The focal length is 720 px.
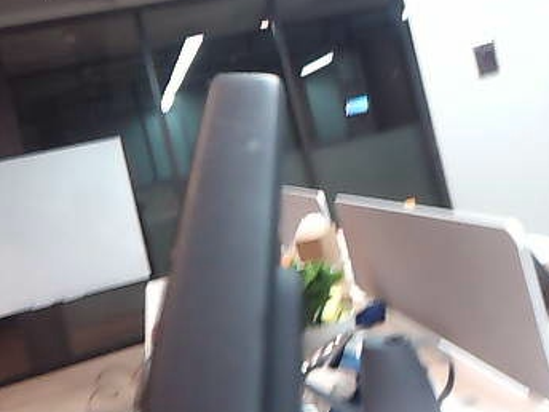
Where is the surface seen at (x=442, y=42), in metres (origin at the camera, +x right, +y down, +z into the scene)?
(0.991, -0.961, 4.163)

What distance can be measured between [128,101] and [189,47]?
644 millimetres

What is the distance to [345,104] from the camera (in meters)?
5.361

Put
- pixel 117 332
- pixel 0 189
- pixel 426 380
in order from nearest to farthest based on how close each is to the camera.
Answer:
pixel 426 380 < pixel 0 189 < pixel 117 332

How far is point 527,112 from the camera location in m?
3.915

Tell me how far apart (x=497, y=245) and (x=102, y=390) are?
3.266 metres

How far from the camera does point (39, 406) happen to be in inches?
162.85

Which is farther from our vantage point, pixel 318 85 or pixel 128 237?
pixel 318 85

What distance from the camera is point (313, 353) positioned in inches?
65.44

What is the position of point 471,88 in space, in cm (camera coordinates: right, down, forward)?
(113.6, -67.3, 408.9)

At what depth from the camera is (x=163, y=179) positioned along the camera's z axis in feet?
17.036

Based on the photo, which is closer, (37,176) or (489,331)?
(489,331)

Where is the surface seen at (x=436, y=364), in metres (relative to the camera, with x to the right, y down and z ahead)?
(0.343, 0.334, 1.555)

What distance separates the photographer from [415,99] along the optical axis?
519.0cm

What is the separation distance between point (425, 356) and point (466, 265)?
0.940ft

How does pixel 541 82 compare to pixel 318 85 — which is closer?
pixel 541 82

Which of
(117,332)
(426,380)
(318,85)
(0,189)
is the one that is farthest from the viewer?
(318,85)

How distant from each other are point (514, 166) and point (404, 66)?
5.310 feet

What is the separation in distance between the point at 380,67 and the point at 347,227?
3367mm

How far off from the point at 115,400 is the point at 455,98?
248.9cm

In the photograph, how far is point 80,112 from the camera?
5.429 meters

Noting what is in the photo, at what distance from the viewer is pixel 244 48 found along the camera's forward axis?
222.55 inches

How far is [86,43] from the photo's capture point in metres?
5.532
